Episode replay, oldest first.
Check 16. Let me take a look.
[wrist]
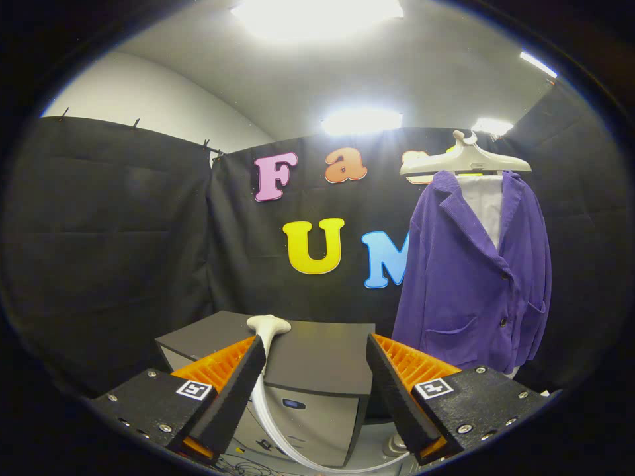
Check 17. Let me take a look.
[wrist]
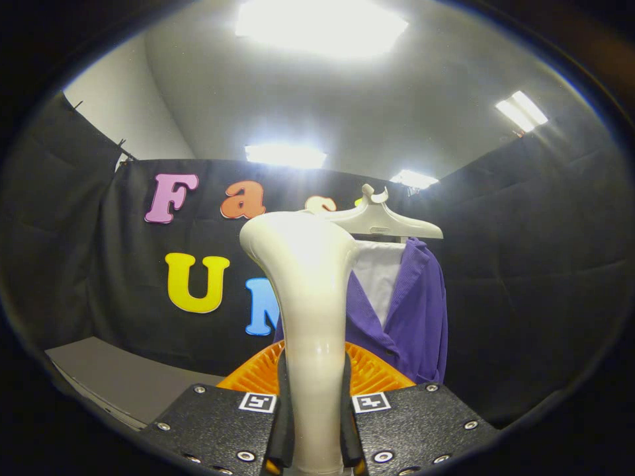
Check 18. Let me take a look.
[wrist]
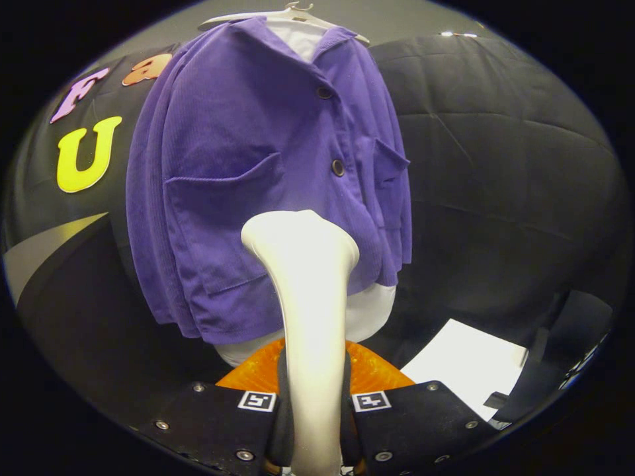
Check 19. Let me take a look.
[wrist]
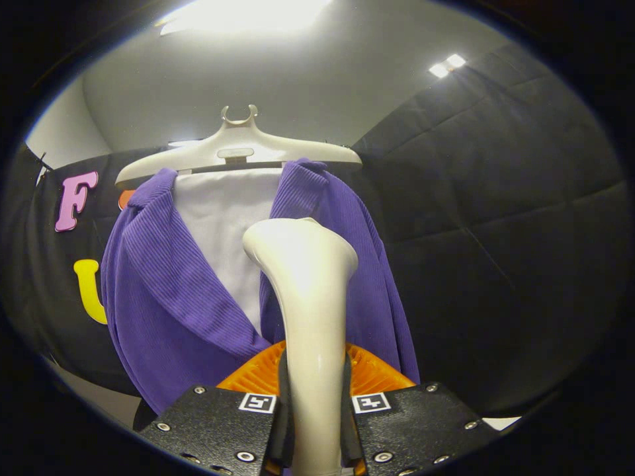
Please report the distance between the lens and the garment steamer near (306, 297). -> ~4.8 inches
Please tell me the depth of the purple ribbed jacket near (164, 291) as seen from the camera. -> ~5.9 inches
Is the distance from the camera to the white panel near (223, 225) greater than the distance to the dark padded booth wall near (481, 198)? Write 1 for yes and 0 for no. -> 0
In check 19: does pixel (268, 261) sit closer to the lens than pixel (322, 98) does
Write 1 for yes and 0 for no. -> 1
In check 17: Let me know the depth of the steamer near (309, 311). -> ~4.5 inches
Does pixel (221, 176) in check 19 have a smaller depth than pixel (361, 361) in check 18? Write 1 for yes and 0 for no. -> 0
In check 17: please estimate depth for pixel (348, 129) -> ~101.5 inches
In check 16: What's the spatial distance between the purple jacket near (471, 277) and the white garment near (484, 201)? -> ~8.1 inches
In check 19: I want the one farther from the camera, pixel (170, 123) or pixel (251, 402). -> Pixel (170, 123)
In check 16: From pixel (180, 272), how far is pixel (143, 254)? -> ~9.6 inches
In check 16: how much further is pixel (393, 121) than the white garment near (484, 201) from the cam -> ~89.5 inches
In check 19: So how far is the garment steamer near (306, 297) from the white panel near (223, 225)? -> ~5.9 inches
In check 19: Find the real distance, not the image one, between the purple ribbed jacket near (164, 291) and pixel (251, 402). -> ~5.6 inches
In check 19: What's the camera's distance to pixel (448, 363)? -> ~18.5 inches
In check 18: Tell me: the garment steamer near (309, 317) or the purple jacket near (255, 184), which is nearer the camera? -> The garment steamer
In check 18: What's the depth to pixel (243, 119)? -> ~7.7 inches
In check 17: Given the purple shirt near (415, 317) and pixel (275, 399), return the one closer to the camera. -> Pixel (275, 399)
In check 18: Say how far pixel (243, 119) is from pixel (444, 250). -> ~27.5 inches
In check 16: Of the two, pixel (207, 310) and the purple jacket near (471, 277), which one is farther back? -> Pixel (207, 310)
